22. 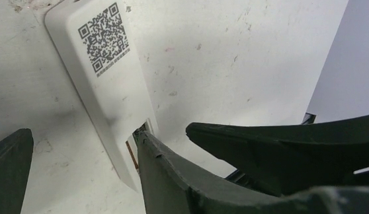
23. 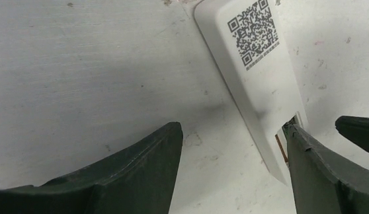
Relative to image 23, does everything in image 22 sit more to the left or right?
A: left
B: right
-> A
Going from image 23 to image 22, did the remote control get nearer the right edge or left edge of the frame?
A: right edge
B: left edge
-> B
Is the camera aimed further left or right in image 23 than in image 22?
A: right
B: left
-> B
